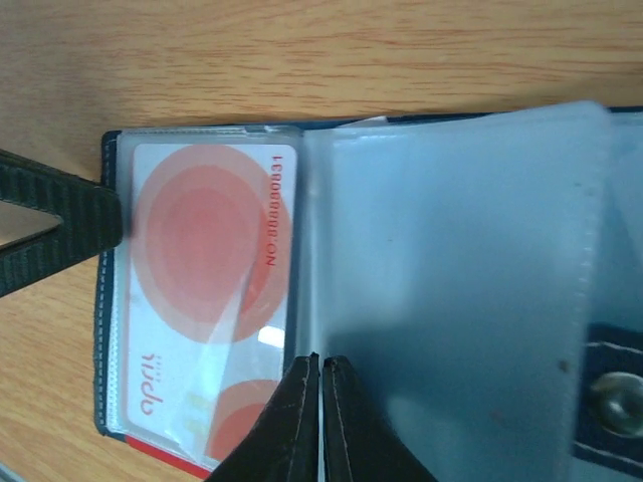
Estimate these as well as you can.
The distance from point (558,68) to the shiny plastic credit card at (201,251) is 3.6 in.
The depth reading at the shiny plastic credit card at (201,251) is 4.1 in.
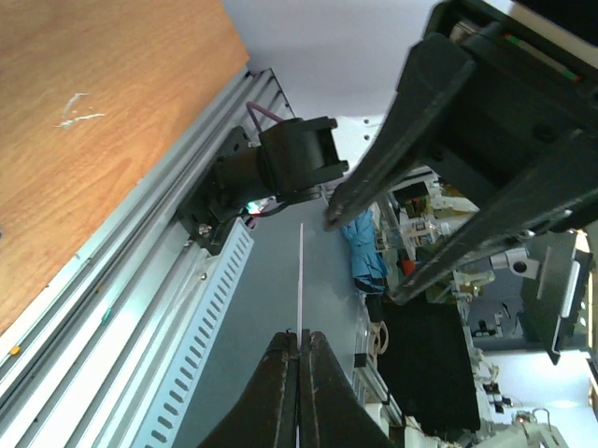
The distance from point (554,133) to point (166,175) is 13.4 in.
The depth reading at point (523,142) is 5.3 in.
